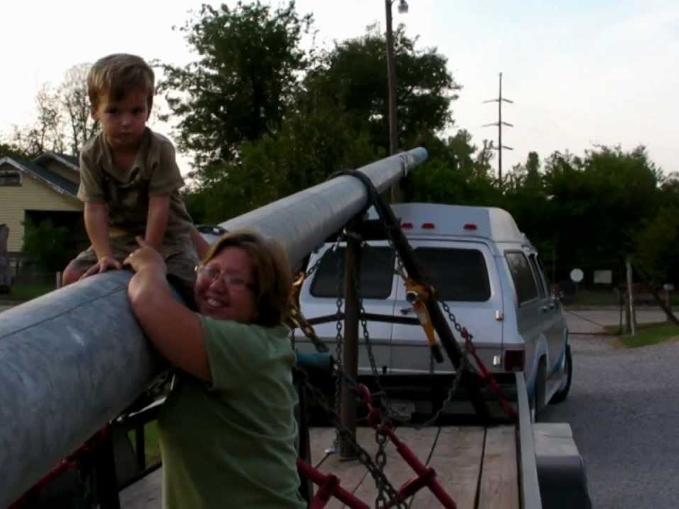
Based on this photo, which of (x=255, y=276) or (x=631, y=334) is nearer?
(x=255, y=276)

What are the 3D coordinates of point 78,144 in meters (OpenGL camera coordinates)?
(-15.04, 6.35, -66.10)

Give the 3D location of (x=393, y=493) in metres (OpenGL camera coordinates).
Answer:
(0.18, -0.80, -3.88)

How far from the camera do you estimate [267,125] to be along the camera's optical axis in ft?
126

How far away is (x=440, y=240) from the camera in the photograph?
8.91 meters

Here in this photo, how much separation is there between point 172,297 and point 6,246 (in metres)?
41.0

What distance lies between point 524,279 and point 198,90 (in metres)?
41.6

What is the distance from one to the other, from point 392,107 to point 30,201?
27.2m

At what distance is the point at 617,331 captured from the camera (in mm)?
27255

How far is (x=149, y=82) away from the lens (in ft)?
9.40

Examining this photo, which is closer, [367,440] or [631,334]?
[367,440]

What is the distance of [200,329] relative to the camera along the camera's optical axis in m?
2.18

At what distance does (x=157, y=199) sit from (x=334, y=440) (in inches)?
142

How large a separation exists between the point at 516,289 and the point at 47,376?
7.61 metres

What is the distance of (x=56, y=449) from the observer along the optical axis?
1525 millimetres

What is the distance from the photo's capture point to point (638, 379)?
16.6m

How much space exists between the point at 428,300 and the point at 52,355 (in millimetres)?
5457

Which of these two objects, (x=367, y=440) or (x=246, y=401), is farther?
(x=367, y=440)

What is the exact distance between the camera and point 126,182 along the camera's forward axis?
3233 mm

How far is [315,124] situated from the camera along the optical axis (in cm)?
2318

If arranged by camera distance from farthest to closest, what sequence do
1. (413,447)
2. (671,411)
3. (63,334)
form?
(671,411) > (413,447) > (63,334)

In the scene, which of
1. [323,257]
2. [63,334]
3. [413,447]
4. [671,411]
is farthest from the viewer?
[671,411]

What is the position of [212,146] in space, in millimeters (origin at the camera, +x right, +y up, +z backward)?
(-5486, 4661, -49592)
